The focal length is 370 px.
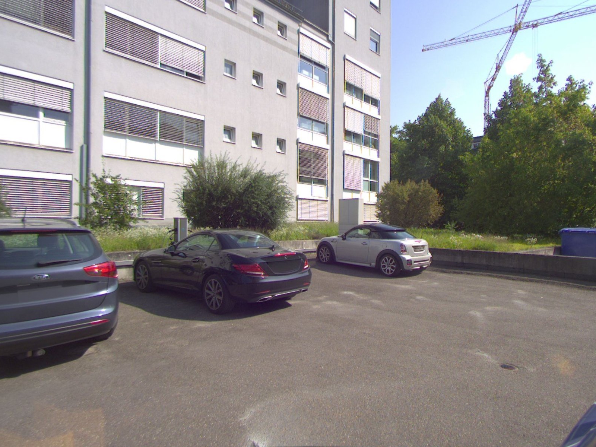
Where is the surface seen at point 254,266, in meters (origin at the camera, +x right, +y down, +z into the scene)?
(-0.66, 0.64, 5.70)

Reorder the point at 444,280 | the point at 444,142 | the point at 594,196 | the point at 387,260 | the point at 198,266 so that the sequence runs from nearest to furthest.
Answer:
the point at 198,266 < the point at 444,280 < the point at 387,260 < the point at 594,196 < the point at 444,142

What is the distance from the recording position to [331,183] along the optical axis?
23.2 metres

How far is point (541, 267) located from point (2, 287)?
10793mm

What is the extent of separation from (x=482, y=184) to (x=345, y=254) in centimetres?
1086

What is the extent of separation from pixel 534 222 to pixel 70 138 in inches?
773

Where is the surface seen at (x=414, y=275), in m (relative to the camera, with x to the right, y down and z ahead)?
(3.16, 1.36, 9.92)

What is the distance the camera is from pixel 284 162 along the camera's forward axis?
20287 mm

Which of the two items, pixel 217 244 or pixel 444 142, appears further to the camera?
pixel 444 142

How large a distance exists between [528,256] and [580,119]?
438 inches

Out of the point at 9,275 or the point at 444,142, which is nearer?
the point at 9,275

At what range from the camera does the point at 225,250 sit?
6015 mm

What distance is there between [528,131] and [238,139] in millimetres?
13613

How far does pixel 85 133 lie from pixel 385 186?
16205mm

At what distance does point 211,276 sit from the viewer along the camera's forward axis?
601 cm

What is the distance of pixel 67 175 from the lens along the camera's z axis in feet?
42.5

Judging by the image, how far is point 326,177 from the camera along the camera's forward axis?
22.9 metres

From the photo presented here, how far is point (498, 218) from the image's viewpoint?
18024 millimetres

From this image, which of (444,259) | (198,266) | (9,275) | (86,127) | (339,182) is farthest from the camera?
(339,182)

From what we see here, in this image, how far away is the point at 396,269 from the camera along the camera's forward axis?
32.3 feet

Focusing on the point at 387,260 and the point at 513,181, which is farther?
the point at 513,181

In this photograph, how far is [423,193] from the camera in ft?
69.5

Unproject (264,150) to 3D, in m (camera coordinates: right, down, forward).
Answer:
(-1.74, -3.66, 19.25)
